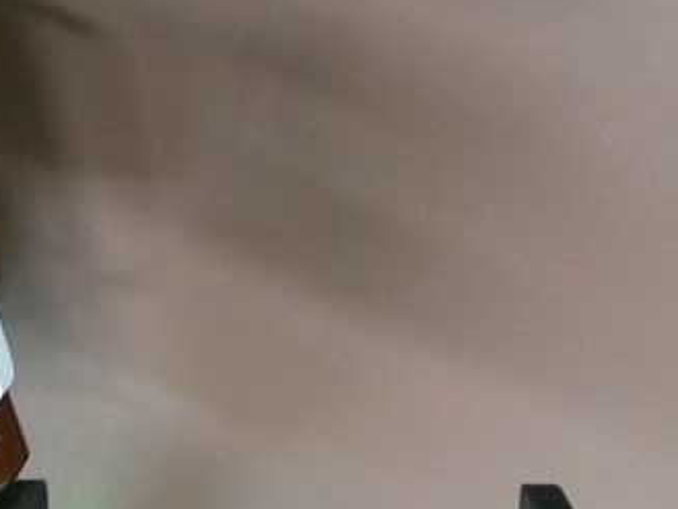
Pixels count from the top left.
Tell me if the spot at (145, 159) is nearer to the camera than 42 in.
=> yes
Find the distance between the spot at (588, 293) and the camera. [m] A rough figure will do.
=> 0.47 m from the camera.
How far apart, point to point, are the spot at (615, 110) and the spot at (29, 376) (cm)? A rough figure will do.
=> Best guess: 44 cm.
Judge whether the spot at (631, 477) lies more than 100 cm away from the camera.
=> no
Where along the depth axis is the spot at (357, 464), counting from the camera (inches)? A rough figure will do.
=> Approximately 23 in.
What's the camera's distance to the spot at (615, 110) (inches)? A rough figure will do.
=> Somewhere near 16 in.
